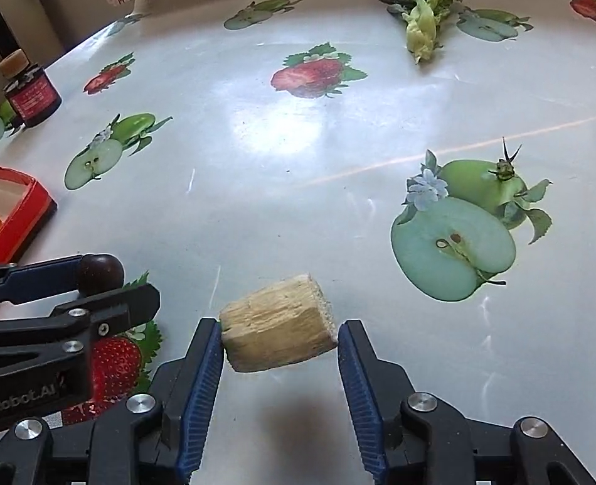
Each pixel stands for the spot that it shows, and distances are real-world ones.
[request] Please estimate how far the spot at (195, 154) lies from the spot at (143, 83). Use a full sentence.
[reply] In the real scene, the spot at (195, 154) and the spot at (143, 83) are separated by 16.7 cm, point to point.
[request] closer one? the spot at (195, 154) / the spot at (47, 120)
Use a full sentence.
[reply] Comparing the spot at (195, 154) and the spot at (47, 120), the smaller distance from the camera belongs to the spot at (195, 154).
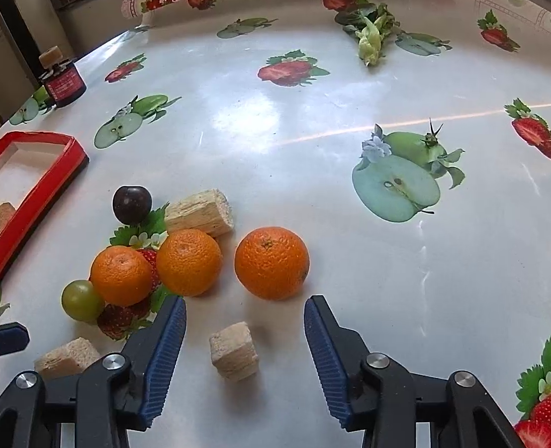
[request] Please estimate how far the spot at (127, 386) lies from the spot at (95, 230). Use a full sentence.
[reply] In the real scene, the spot at (127, 386) and the spot at (95, 230) are separated by 17.0 cm, point to point.
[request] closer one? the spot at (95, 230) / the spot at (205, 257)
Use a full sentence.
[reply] Comparing the spot at (95, 230) and the spot at (205, 257), the smaller distance from the camera belongs to the spot at (205, 257).
